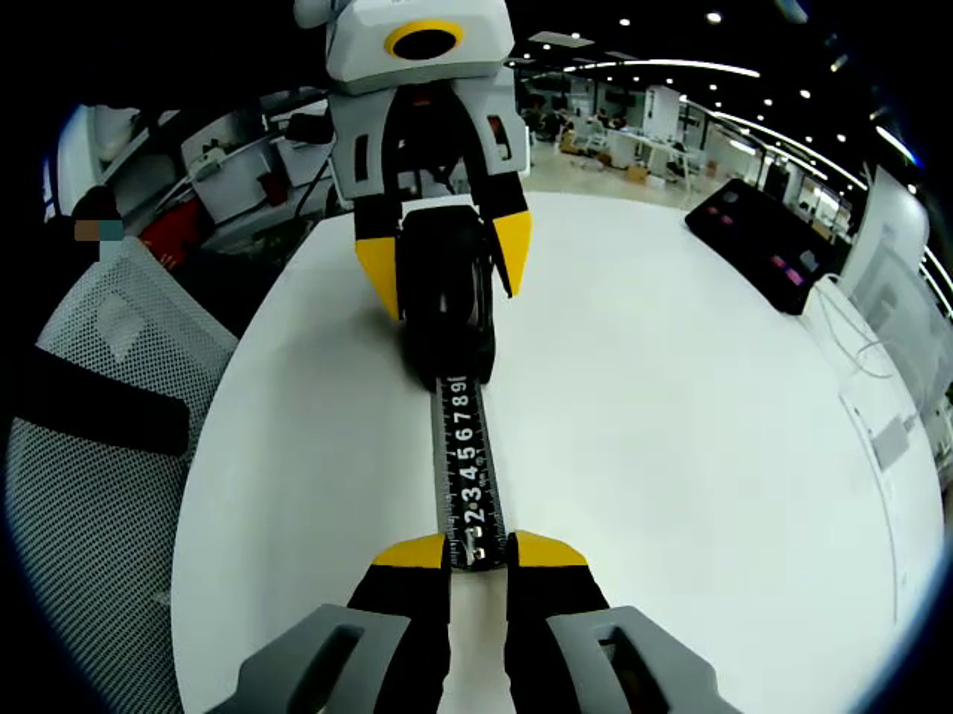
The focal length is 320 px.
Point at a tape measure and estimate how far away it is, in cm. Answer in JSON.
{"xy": [474, 528], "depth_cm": 11.6}
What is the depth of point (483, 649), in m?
0.093
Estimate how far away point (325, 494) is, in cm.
14.0
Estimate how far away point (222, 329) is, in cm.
21.9
